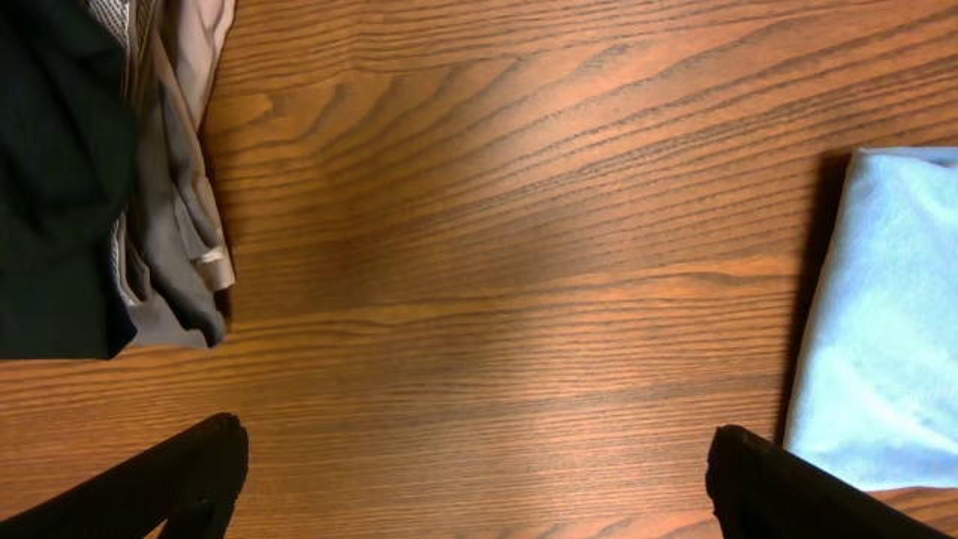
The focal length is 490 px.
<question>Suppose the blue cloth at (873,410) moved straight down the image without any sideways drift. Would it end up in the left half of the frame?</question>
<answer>no</answer>
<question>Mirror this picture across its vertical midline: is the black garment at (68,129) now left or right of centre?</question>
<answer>right</answer>
